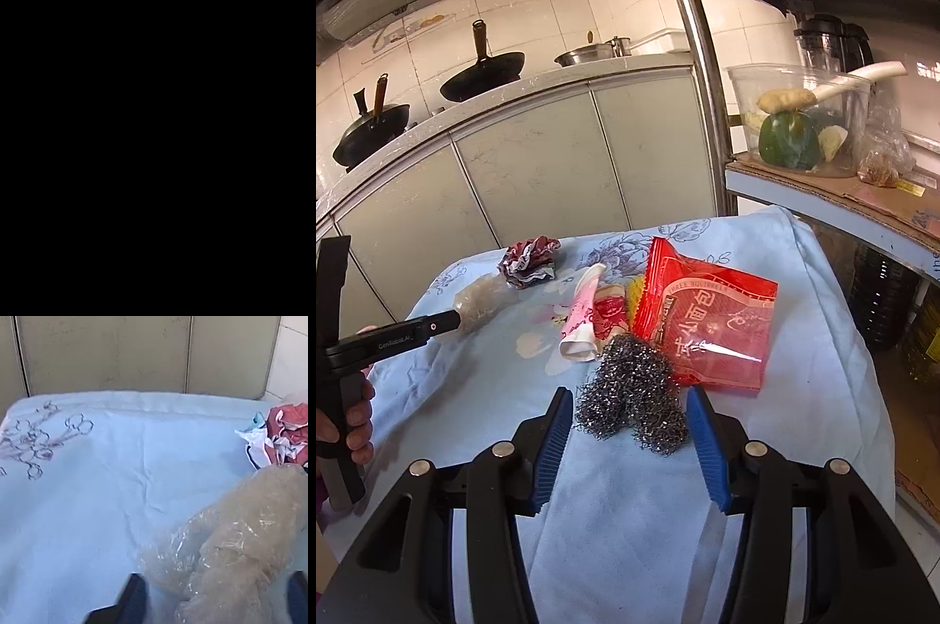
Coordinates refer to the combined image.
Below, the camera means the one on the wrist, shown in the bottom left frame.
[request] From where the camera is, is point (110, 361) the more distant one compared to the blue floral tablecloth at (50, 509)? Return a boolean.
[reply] True
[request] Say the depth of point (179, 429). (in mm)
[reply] About 224 millimetres.
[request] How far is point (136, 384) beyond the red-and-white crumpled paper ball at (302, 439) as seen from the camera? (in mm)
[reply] About 564 millimetres.
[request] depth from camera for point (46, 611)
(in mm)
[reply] About 141 millimetres.
